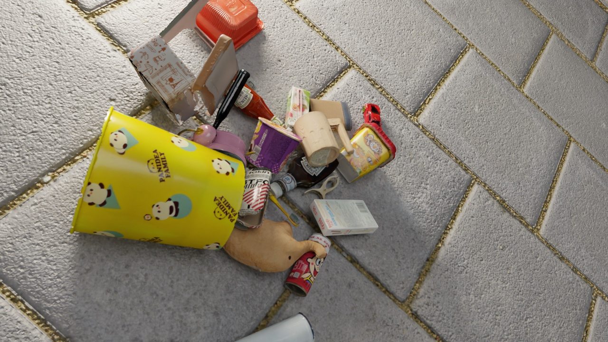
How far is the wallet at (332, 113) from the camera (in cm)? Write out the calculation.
Endpoints: (310, 99), (351, 120)
True size ≈ 12.4 cm
Apparent size = √((351 - 310)² + (120 - 99)²) = 46 px
Focal length ≈ 440 px
Distance = focal length × true size / apparent size = 440 × 12.4 / 46 = 118.6 cm
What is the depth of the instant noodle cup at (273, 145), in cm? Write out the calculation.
Endpoints: (278, 125), (257, 167)
True size ≈ 10.8 cm
Apparent size = √((278 - 257)² + (167 - 125)²) = 47 px
Distance = focal length × true size / apparent size = 440 × 10.8 / 47 = 101.1 cm
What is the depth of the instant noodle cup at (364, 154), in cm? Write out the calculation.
Endpoints: (341, 173), (381, 139)
True size ≈ 13.2 cm
Apparent size = √((381 - 341)² + (173 - 139)²) = 52 px
Distance = focal length × true size / apparent size = 440 × 13.2 / 52 = 111.7 cm
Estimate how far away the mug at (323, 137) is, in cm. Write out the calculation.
Endpoints: (309, 111), (331, 162)
True size ≈ 13.0 cm
Apparent size = √((331 - 309)² + (162 - 111)²) = 56 px
Distance = focal length × true size / apparent size = 440 × 13.0 / 56 = 102.1 cm
